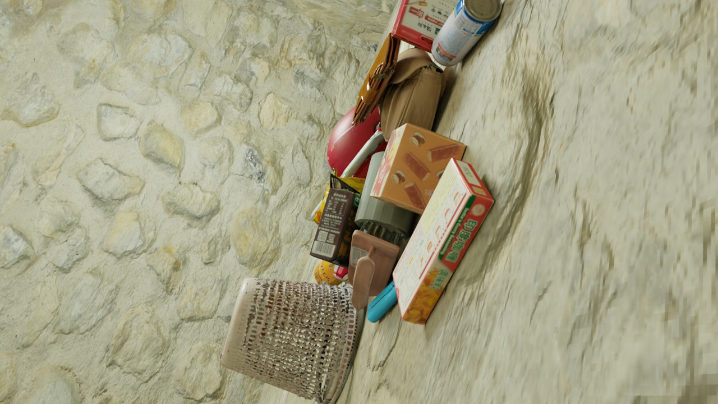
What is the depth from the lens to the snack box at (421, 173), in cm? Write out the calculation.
Edge pixels: (431, 131), (402, 208)
Actual size across the line of sight ~ 10.3 cm
Size in pixels = sqrt((431 - 402)**2 + (208 - 131)**2) = 82 px
Focal length ~ 510 px
Depth = focal length * actual size / size in pixels = 510 * 10.3 / 82 = 64.1 cm
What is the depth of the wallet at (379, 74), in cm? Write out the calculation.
Edge pixels: (397, 38), (355, 124)
Actual size across the line of sight ~ 15.6 cm
Size in pixels = sqrt((397 - 355)**2 + (124 - 38)**2) = 96 px
Depth = focal length * actual size / size in pixels = 510 * 15.6 / 96 = 82.9 cm
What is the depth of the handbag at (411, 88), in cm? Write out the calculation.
Edge pixels: (414, 48), (387, 139)
Actual size across the line of sight ~ 16.0 cm
Size in pixels = sqrt((414 - 387)**2 + (139 - 48)**2) = 95 px
Depth = focal length * actual size / size in pixels = 510 * 16.0 / 95 = 85.9 cm
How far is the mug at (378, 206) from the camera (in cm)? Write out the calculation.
Edge pixels: (378, 151), (360, 225)
Actual size across the line of sight ~ 11.1 cm
Size in pixels = sqrt((378 - 360)**2 + (225 - 151)**2) = 76 px
Depth = focal length * actual size / size in pixels = 510 * 11.1 / 76 = 74.5 cm
